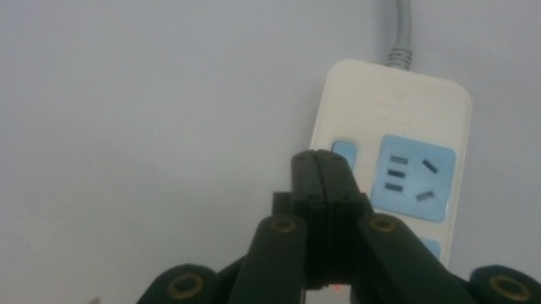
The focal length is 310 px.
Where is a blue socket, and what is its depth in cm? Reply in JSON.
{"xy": [412, 178], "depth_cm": 13.8}
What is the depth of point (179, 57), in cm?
17.9
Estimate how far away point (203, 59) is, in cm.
17.8
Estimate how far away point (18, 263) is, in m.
0.163
